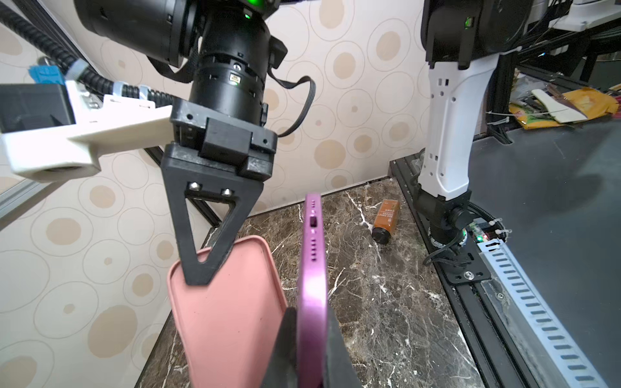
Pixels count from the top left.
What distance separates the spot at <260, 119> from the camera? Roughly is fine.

19 cm

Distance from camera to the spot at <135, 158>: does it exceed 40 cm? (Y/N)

Y

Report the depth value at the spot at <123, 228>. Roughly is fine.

61 cm

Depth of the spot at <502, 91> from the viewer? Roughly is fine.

55 cm

